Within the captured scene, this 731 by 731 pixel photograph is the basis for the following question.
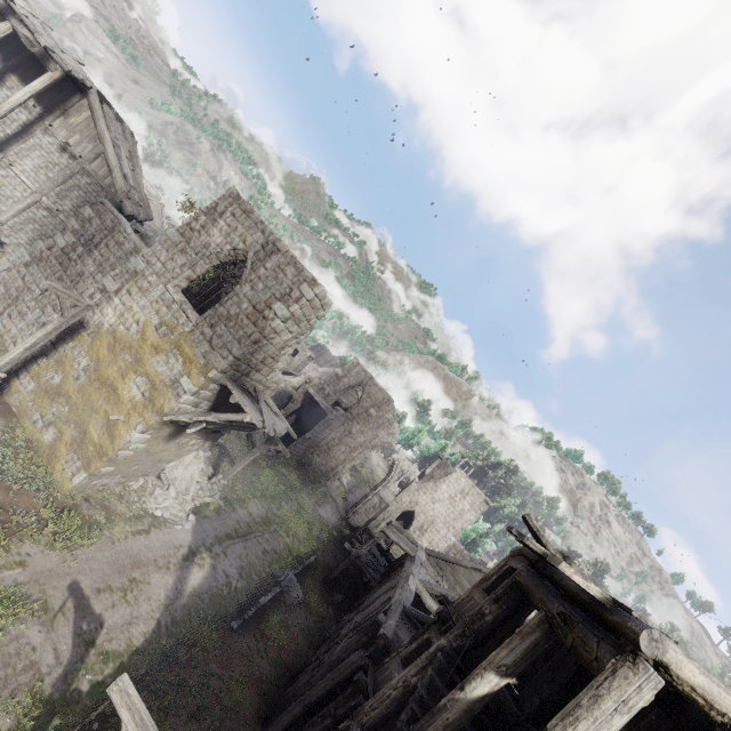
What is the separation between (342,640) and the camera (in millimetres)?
14953

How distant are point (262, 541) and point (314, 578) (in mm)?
4552

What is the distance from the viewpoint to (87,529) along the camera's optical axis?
12.1 metres

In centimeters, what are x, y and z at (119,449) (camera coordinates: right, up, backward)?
(-848, -289, -1259)

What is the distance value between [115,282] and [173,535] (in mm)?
10301

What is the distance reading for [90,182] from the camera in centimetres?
2073

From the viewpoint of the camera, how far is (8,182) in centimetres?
1956

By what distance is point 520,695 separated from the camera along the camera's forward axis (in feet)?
26.5

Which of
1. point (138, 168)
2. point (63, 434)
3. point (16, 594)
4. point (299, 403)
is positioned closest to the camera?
point (16, 594)

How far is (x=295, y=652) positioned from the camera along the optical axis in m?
16.1

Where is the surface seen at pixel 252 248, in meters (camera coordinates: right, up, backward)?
(-4.33, 4.51, -14.07)

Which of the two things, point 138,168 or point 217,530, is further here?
point 138,168

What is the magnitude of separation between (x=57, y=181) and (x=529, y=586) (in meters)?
28.0

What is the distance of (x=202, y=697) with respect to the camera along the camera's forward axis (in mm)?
11250

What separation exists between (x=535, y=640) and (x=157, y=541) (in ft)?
44.0

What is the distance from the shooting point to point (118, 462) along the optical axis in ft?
43.2

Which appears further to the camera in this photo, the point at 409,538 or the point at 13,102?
the point at 409,538

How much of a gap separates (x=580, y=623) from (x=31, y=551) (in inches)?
528

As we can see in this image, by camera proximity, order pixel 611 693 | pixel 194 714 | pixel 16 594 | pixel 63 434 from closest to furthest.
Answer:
1. pixel 611 693
2. pixel 16 594
3. pixel 194 714
4. pixel 63 434

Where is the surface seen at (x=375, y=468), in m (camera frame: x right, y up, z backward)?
(1.64, -17.46, -61.75)

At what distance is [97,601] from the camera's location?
34.9 ft

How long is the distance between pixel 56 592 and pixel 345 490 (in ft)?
102

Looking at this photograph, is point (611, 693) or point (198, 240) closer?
point (611, 693)
